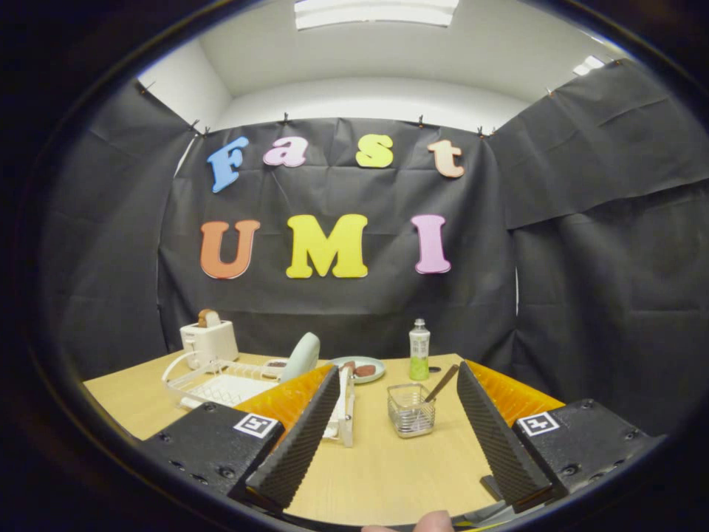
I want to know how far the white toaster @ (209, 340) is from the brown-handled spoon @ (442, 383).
~66.7 centimeters.

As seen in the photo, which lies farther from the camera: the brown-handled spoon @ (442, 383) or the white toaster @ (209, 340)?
The white toaster.

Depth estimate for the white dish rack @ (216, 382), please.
~50.1 centimeters.

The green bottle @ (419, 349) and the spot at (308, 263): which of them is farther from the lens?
The spot at (308, 263).

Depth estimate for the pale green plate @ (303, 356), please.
~39.4 centimeters.

